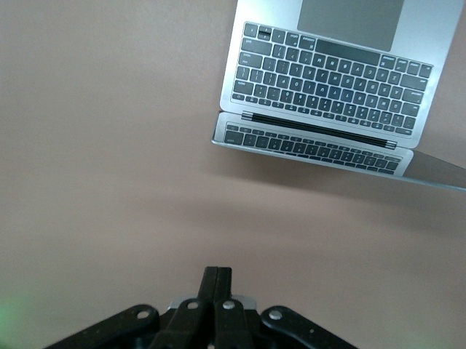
How much is the width of the keyboard at 288,70? Answer: About 100 mm.
Please tell me how long the keyboard at 288,70 is. Answer: About 272 mm.
Say the depth of the keyboard at 288,70. Answer: About 386 mm.
